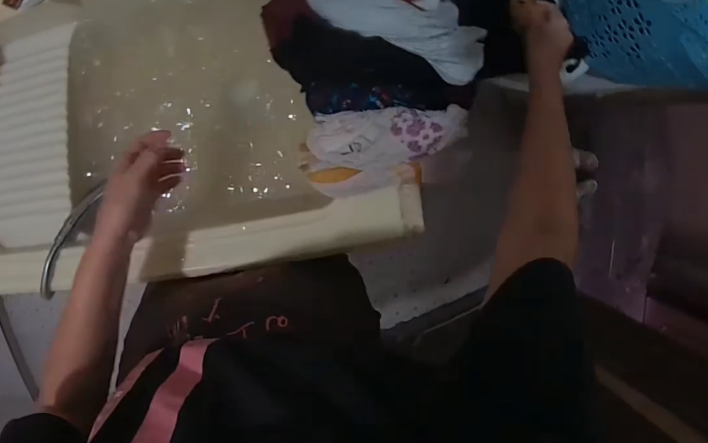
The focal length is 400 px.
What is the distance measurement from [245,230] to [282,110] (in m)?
0.203

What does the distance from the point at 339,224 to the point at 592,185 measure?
1.388 m

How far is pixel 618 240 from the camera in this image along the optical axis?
1607mm

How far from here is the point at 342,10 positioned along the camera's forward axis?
423 mm

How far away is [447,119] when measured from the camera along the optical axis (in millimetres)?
494

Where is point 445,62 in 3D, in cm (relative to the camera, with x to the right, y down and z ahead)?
(11.9, -19.4, 46.5)

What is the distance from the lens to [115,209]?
0.348 m

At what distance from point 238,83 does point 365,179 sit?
10.31 inches

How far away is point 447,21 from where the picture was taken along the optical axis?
17.99 inches

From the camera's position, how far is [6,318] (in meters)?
1.063

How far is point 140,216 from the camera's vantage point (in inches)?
15.15

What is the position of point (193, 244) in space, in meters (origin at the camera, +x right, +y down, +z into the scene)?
(-0.223, 0.036, 0.534)

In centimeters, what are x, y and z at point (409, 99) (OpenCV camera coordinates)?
(7.6, -15.8, 51.1)

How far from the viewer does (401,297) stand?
146.5cm

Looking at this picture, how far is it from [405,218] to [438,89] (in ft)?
0.613

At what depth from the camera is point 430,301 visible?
58.13 inches
